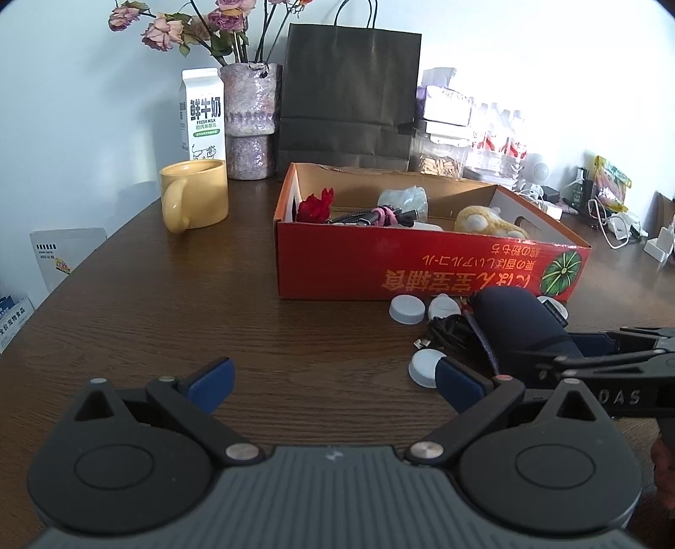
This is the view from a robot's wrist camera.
Looking at this photo, is the spot at pixel [195, 63] or the mug at pixel [196, 197] farther from where the picture was taken?
=> The spot at pixel [195, 63].
Give the depth of the spot at pixel [573, 404] relative to the camera. [millimeters]
=> Roughly 71 mm.
What is the distance between the camera and the spot at pixel [274, 21]? [millimeters]
=> Roughly 494 mm.
Tell me the distance between the camera and the spot at pixel [440, 340]. [millimeters]
=> Roughly 221 mm.
The spot at pixel [251, 93] to the mug at pixel [196, 197], how far? [millimeters]
=> Roughly 278 mm.
Kindly provide the distance between the spot at pixel [274, 21] and the spot at pixel [287, 110]. [millimeters]
=> Roughly 236 mm.
